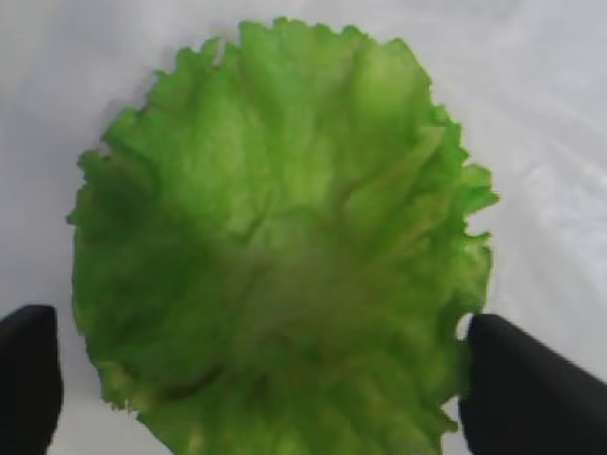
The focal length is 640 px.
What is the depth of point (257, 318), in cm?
16.2
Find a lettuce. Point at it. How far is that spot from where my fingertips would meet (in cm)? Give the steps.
Where the fingertips would meet: at (267, 342), depth ≈ 12.2 cm
Lettuce: at (280, 267), depth ≈ 16.0 cm
Forward = object depth - fingertip depth = 16.0 - 12.2 = 3.8 cm
Right of the fingertips ≈ 0.3 cm
Down from the fingertips ≈ -1.1 cm
Total distance = √(forward² + right² + down²) = √(3.8² + 0.3² + (-1.1)²) = 4.0 cm
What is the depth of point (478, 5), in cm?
16.3
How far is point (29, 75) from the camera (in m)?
0.19
